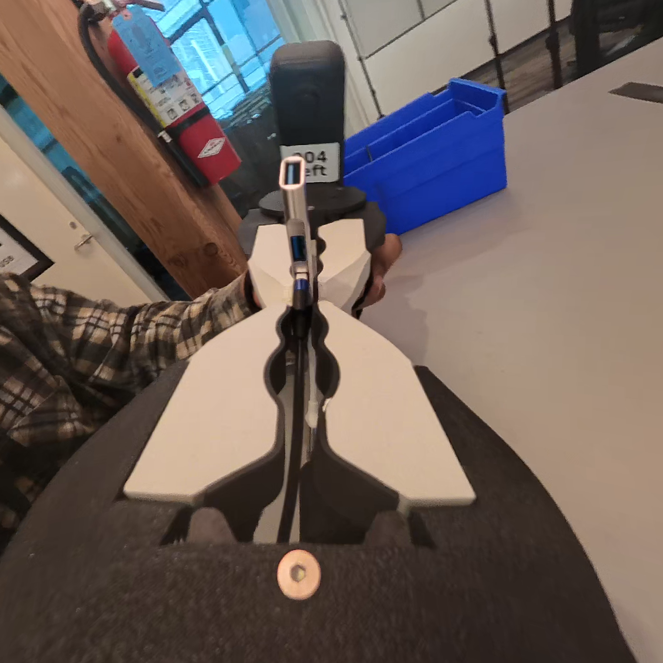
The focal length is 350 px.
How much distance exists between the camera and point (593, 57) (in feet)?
3.287

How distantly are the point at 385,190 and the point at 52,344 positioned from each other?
42.4 centimetres

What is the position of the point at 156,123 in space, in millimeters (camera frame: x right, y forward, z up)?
(-353, 671, 418)

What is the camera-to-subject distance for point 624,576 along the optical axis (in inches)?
6.14

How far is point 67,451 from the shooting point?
33.8cm

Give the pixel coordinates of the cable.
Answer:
(297, 435)

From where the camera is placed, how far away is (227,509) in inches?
2.56

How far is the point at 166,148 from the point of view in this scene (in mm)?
709

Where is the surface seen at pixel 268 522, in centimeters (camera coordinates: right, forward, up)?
(-4.6, 24.3, -13.3)

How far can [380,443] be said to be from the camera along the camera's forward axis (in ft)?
0.244

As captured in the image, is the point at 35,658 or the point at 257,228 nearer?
the point at 35,658

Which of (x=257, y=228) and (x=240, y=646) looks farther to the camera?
(x=257, y=228)

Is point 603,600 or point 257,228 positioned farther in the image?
point 257,228

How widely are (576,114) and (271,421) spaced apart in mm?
615

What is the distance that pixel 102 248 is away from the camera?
6.891 feet

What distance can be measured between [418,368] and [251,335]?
4.9cm

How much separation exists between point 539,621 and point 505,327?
0.844 feet

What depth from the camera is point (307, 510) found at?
0.766 feet
